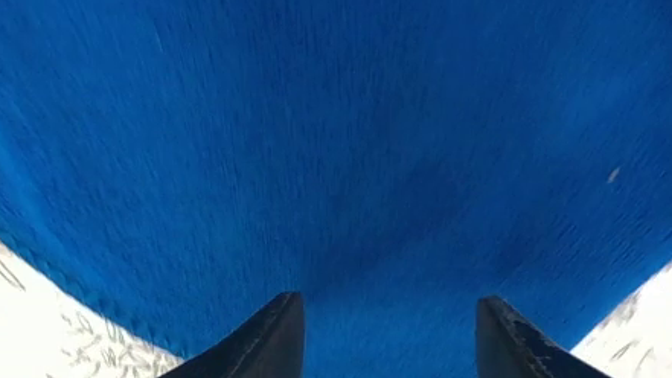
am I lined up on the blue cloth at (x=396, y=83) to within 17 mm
No.

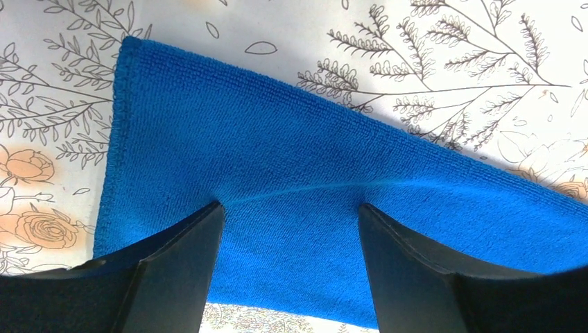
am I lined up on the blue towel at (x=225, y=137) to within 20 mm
No.

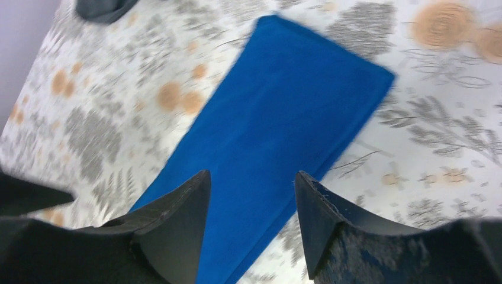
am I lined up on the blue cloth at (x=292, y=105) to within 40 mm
No.

